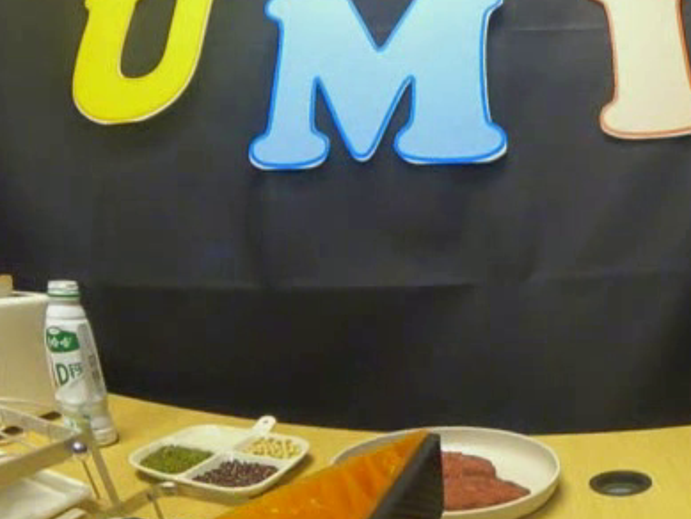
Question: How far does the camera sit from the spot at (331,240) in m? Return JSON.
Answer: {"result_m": 0.787}

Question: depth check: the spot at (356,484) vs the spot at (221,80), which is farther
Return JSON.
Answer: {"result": "spot at (221,80)"}

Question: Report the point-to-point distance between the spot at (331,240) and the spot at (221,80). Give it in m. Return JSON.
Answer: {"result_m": 0.326}

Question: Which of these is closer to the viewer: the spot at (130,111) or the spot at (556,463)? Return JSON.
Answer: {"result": "spot at (556,463)"}

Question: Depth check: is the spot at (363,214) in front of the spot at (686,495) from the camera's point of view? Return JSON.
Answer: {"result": false}

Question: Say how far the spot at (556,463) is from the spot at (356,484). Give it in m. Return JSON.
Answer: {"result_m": 0.401}

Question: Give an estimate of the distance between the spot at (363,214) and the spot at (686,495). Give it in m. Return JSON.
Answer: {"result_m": 0.545}

